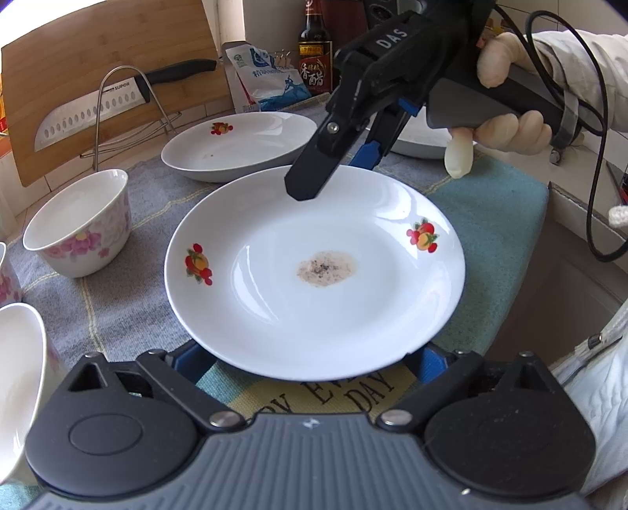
the spot at pixel (241, 181) z distance from camera (inches) = 8
est. distance the spot at pixel (266, 177) to the spot at pixel (469, 299) (inches) = 7
greater camera distance (the spot at pixel (76, 201), the spot at pixel (469, 299)) = spot at pixel (76, 201)
camera-to-spot at pixel (173, 217) distance (inches) = 10
Distance (the spot at pixel (173, 217), the spot at pixel (241, 181)) (inches) = 4
the spot at pixel (266, 177) distance to camera (inches) = 8
